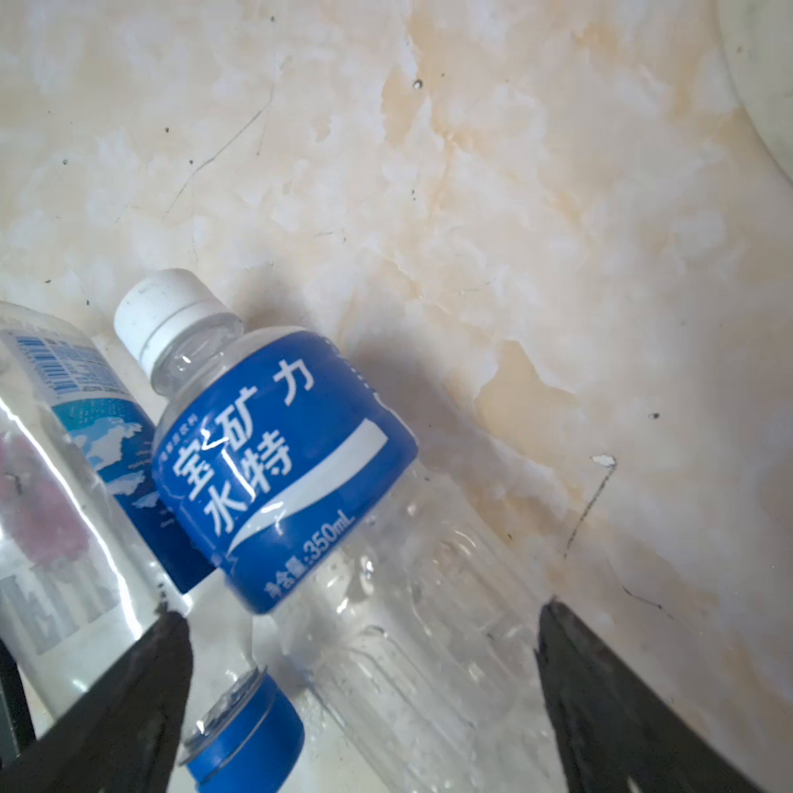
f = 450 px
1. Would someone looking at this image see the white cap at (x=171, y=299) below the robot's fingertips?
no
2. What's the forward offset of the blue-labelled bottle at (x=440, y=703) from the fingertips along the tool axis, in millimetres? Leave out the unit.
26
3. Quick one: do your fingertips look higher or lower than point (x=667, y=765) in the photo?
higher
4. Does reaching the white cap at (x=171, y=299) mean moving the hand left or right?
left
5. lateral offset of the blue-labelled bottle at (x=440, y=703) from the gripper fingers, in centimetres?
right: 2.8
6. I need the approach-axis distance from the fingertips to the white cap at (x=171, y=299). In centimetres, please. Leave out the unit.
6.3
